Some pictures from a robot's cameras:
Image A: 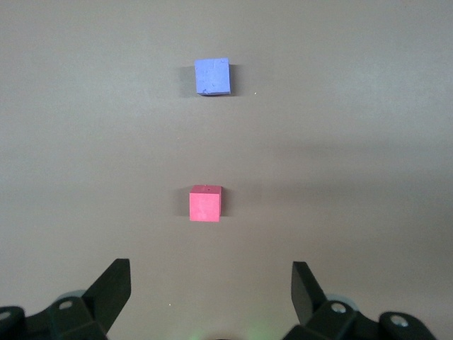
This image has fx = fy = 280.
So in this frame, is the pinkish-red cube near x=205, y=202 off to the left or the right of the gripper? Left
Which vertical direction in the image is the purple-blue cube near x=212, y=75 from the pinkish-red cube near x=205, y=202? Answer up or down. Up
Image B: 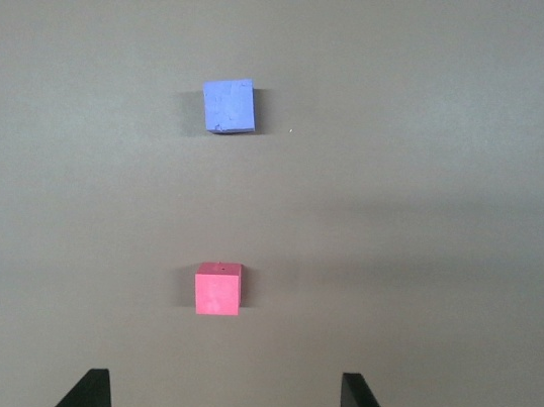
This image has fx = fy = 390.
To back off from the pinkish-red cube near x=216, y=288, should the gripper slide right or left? Right
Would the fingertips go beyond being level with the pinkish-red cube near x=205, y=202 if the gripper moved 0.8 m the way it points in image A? Yes
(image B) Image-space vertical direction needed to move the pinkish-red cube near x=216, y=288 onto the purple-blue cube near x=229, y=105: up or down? Up
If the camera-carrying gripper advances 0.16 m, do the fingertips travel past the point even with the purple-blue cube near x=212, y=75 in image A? No
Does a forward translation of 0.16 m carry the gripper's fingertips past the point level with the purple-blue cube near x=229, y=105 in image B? No
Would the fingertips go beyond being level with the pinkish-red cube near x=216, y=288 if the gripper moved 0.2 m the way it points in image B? No
